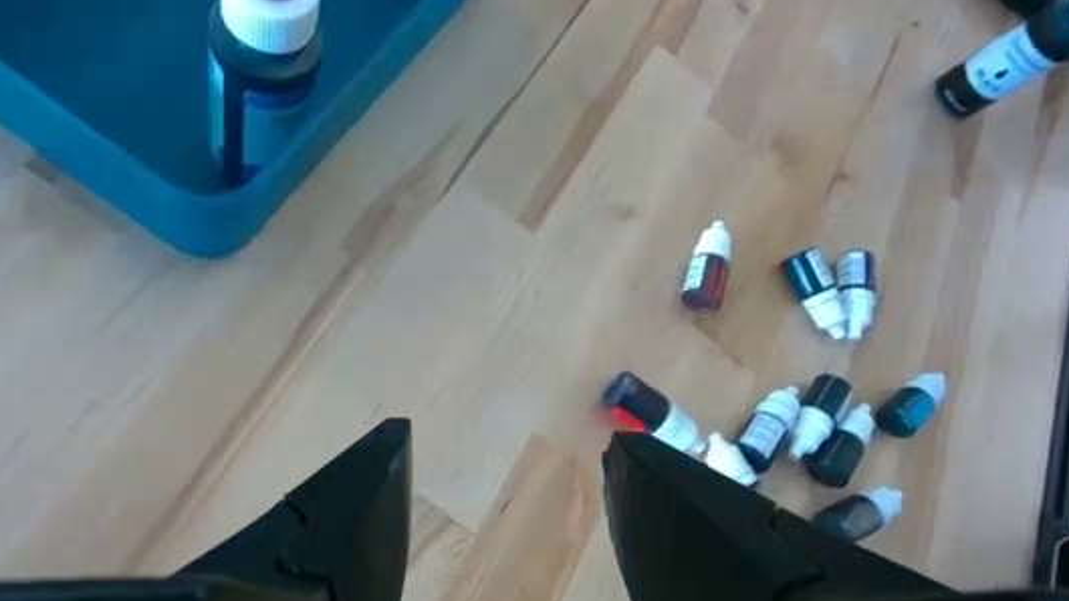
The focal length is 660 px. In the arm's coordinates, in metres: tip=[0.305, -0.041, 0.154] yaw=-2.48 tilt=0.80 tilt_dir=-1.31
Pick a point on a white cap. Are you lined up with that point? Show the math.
White cap: pixel (273, 25)
Going straight down, the gripper lands at: (336, 525)
Offset right in the picture ≈ -0.046 m
Offset up in the picture ≈ 0.128 m
Picture right, in the arm's axes = (cos(yaw), sin(yaw)) = (cos(-2.48), sin(-2.48)) = (-0.789, -0.614)
Picture up, in the arm's axes = (-sin(yaw), cos(yaw)) = (0.614, -0.789)
Move = offset right × picture right + offset up × picture up = -0.046 × (-0.789, -0.614) + 0.128 × (0.614, -0.789) = (0.115, -0.073) m
Goal = tip + move = (0.305, -0.041) + (0.115, -0.073) = (0.420, -0.114) m
Length of the move = √(0.115² + (-0.073)²) = 0.136 m
Lined up (within 0.02 m)? 0.136 ≥ 0.02, so no
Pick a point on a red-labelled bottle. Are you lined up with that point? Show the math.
Red-labelled bottle: pixel (713, 257)
Going straight down, the gripper lands at: (336, 525)
Offset right in the picture ≈ 0.165 m
Offset up in the picture ≈ 0.126 m
Picture right, in the arm's axes = (cos(yaw), sin(yaw)) = (cos(-2.48), sin(-2.48)) = (-0.789, -0.614)
Picture up, in the arm's axes = (-sin(yaw), cos(yaw)) = (0.614, -0.789)
Move = offset right × picture right + offset up × picture up = 0.165 × (-0.789, -0.614) + 0.126 × (0.614, -0.789) = (-0.053, -0.201) m
Goal = tip + move = (0.305, -0.041) + (-0.053, -0.201) = (0.252, -0.242) m
Length of the move = √((-0.053)² + (-0.201)²) = 0.208 m
Lined up (within 0.02 m)? 0.208 ≥ 0.02, so no
